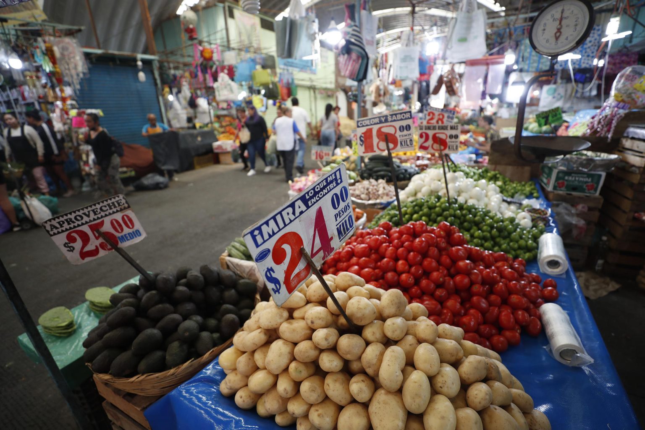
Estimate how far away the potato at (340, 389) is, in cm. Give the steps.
Endpoints: (341, 371), (341, 405)
Actual span ≈ 12.4 cm
Span in pixels = 405 − 371 = 34 px
Focal length ≈ 310 px
Distance = focal length × actual span / span in pixels = 310 × 12.4 / 34 = 113.1 cm
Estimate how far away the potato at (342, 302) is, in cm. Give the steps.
Endpoints: (328, 309), (346, 293)
Actual span ≈ 10.1 cm
Span in pixels = √((346 − 328)² + (309 − 293)²) = 24 px
Distance = focal length × actual span / span in pixels = 310 × 10.1 / 24 = 130.5 cm
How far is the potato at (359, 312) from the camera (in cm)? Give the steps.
Endpoints: (345, 311), (376, 311)
Actual span ≈ 11.8 cm
Span in pixels = 376 − 345 = 31 px
Distance = focal length × actual span / span in pixels = 310 × 11.8 / 31 = 118.0 cm
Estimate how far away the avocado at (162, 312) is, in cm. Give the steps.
Endpoints: (148, 318), (171, 305)
Actual span ≈ 14.4 cm
Span in pixels = √((171 − 148)² + (318 − 305)²) = 26 px
Distance = focal length × actual span / span in pixels = 310 × 14.4 / 26 = 171.7 cm
